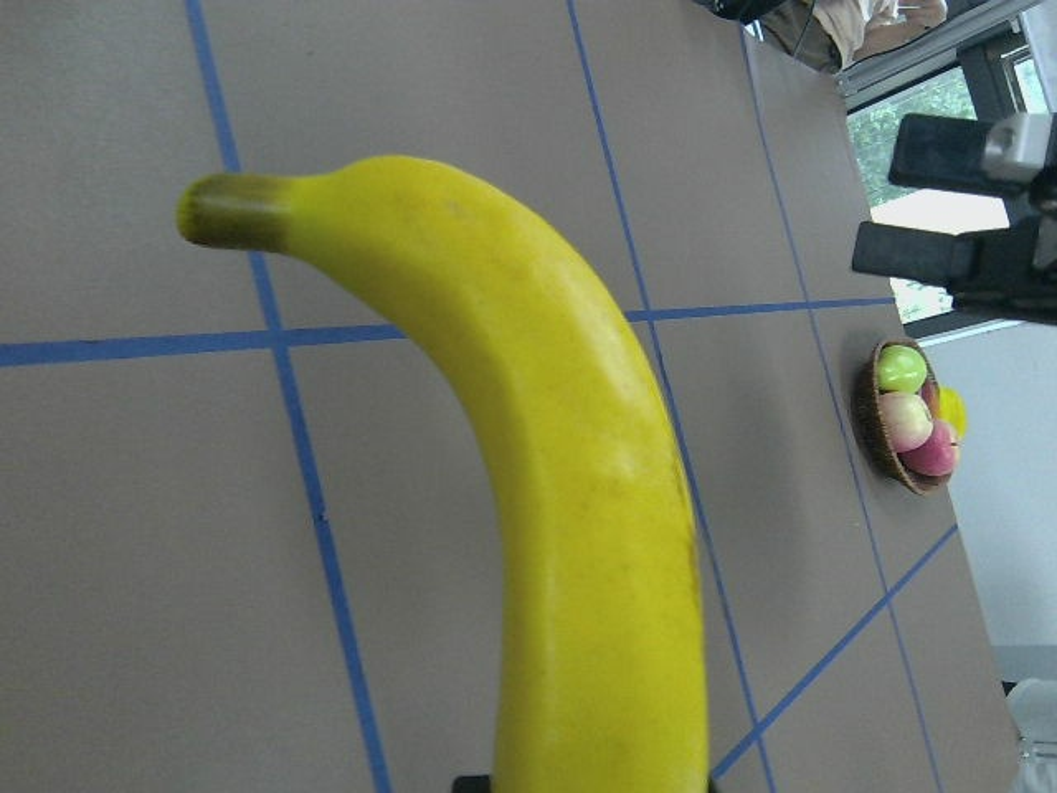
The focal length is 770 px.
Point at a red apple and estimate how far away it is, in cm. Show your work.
Location: (933, 458)
Edges: (917, 471), (955, 433)
Size in the image = sqrt((955 - 917)^2 + (471 - 433)^2) = 54 px
Physical size ≈ 7.9 cm
Distance from the camera = focal length * physical size / size in the image = 770 * 7.9 / 54 = 112.6 cm
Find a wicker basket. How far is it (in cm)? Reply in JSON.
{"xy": [867, 395], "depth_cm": 107.4}
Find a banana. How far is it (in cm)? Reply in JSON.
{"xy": [603, 714], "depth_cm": 11.9}
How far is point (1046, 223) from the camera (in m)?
0.332
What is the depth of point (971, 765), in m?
1.105
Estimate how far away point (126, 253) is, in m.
0.381
